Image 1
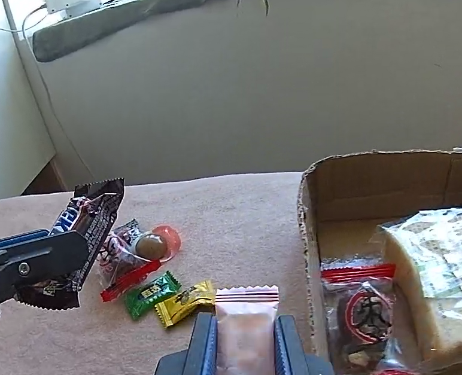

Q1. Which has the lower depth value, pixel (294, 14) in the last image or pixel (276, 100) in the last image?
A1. Pixel (294, 14) in the last image is closest.

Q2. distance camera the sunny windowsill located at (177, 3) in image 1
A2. Approximately 648 mm.

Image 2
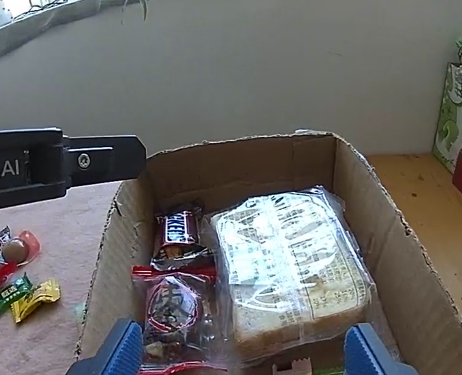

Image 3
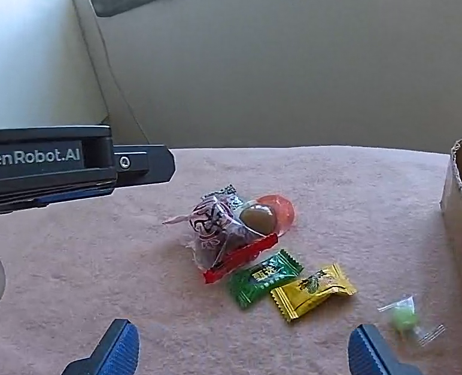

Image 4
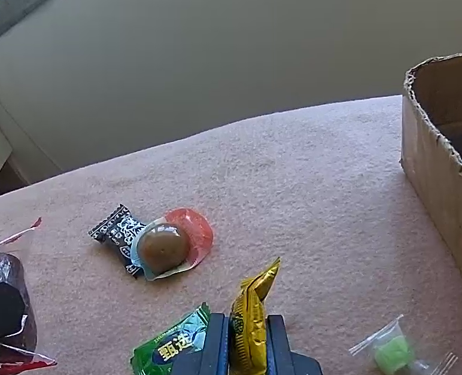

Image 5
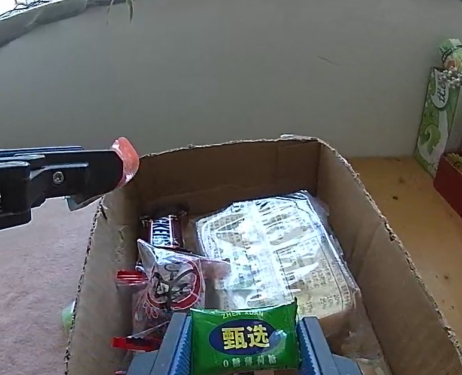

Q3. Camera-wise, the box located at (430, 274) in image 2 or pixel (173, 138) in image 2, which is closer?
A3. the box located at (430, 274) in image 2

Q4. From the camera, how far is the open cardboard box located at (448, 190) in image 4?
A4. I'd say 122 mm.

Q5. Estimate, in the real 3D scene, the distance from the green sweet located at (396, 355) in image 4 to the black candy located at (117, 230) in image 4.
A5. I'd say 159 mm.

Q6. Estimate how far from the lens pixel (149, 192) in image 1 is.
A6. 403 mm, roughly.

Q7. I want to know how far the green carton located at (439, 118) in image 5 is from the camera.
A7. Maybe 722 mm.

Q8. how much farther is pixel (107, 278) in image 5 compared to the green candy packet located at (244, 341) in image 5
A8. Depth difference is 101 mm.

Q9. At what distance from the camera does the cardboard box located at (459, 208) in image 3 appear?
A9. I'd estimate 187 mm.

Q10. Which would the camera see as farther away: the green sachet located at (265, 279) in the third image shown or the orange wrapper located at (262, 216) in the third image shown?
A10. My answer is the orange wrapper.

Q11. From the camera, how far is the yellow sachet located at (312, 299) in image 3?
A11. 202 mm.

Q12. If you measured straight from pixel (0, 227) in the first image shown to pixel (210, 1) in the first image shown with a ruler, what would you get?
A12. It comes to 529 mm.

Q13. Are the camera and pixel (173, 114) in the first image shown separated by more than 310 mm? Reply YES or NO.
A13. YES

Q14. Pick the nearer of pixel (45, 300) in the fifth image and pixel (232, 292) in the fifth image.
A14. Pixel (232, 292) in the fifth image is nearer the lens.

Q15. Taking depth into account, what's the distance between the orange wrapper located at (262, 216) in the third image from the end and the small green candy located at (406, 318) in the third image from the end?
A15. My estimate is 123 mm.

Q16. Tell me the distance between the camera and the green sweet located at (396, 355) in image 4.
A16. It's 111 mm away.

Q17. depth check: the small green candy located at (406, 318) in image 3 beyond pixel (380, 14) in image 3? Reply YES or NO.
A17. NO

